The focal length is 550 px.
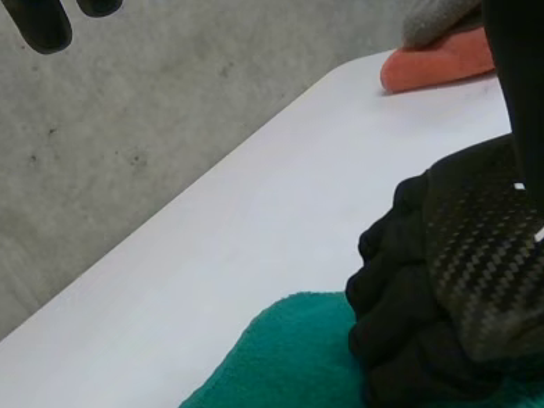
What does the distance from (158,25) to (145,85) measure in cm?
9.1

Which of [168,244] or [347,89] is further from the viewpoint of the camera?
[347,89]

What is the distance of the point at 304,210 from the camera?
525 mm

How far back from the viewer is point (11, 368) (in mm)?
544

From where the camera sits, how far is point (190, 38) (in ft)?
2.584

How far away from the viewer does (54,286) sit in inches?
26.29

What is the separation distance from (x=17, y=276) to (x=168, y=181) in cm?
23.3

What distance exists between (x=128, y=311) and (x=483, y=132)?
368mm

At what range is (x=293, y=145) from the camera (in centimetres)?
71.2

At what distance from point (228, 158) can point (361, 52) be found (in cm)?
39.6

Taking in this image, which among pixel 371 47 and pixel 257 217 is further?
pixel 371 47

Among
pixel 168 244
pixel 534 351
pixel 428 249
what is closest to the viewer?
pixel 534 351

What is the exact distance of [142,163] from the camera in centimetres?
74.1

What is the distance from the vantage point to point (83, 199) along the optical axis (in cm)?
68.9

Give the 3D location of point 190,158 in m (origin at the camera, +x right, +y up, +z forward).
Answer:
(-0.118, 0.066, 0.791)

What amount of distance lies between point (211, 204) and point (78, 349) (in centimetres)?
23.5

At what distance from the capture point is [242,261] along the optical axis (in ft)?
1.631

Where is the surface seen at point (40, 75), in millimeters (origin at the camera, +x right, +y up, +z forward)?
(-283, 157, 650)

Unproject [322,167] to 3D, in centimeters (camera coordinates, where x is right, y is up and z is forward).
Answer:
(5.5, 4.1, 59.6)

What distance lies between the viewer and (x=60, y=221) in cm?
67.0

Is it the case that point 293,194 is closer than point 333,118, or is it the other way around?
point 293,194

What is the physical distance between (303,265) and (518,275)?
0.288 metres

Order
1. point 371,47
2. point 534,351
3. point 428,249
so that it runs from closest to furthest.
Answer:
point 534,351 → point 428,249 → point 371,47
